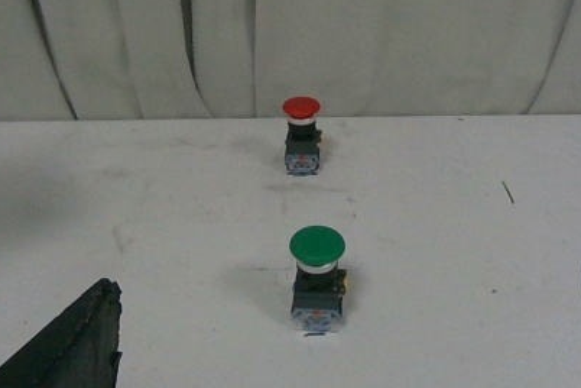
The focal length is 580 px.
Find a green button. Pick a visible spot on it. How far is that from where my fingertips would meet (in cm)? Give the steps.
Where the fingertips would meet: at (330, 281), depth ≈ 10.0 cm
Green button: at (315, 246), depth ≈ 39.1 cm
Forward = object depth - fingertip depth = 39.1 - 10.0 = 29.1 cm
Right of the fingertips ≈ 1.3 cm
Down from the fingertips ≈ 4.2 cm
Distance = √(forward² + right² + down²) = √(29.1² + 1.3² + 4.2²) = 29.4 cm
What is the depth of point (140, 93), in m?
0.696
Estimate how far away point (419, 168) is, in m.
0.608
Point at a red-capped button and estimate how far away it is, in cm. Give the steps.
Location: (299, 107)
Edge pixels: (283, 107), (320, 107)
Size in pixels = 320 - 283 = 37 px
Actual size ≈ 3.6 cm
Distance = focal length · actual size / size in pixels = 580 · 3.6 / 37 = 56.4 cm
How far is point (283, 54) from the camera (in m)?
0.656
